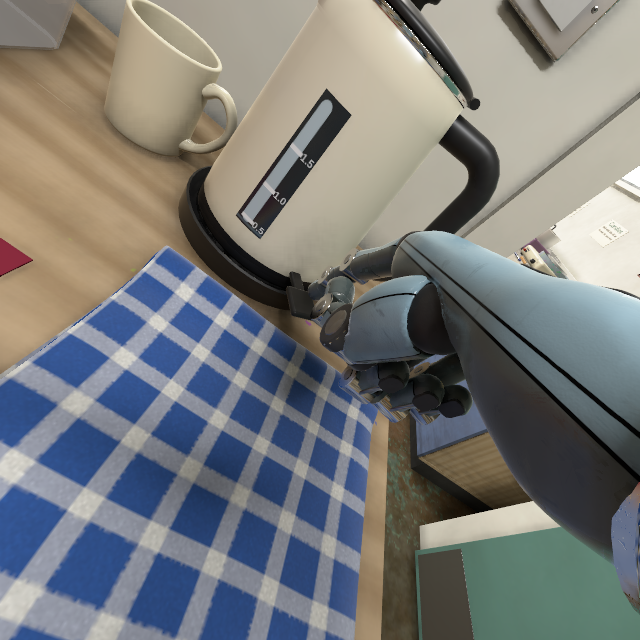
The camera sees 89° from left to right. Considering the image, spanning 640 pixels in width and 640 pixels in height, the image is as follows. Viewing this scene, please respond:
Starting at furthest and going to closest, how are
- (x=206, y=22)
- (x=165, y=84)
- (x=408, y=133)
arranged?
(x=206, y=22) > (x=165, y=84) > (x=408, y=133)

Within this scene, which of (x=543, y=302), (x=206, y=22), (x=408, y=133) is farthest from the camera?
(x=206, y=22)

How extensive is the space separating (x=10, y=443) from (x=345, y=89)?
25.8cm

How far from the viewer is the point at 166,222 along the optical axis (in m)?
0.281

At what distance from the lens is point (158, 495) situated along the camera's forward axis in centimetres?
16.5

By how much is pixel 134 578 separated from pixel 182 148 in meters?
0.349

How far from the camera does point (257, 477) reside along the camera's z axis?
7.94 inches

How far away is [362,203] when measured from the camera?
0.830 feet

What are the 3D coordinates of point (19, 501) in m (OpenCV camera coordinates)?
(-0.125, 0.075, 0.134)

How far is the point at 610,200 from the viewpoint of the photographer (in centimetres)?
233.9

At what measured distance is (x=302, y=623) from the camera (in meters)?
0.173

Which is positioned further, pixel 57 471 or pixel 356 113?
pixel 356 113

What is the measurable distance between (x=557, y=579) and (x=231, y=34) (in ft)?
4.700

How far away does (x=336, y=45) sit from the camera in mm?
199

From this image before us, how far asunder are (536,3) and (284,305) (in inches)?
15.51

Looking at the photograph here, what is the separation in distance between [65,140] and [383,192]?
0.853ft

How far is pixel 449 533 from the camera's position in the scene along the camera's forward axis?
1288mm

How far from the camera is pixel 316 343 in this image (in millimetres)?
316

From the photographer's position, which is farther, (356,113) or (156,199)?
(156,199)

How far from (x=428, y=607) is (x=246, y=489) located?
1.385 metres

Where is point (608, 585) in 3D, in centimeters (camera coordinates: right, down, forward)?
(74.1, 68.2, 83.0)

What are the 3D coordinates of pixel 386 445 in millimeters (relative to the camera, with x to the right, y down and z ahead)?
(61, 115, 297)

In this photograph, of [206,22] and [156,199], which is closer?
[156,199]
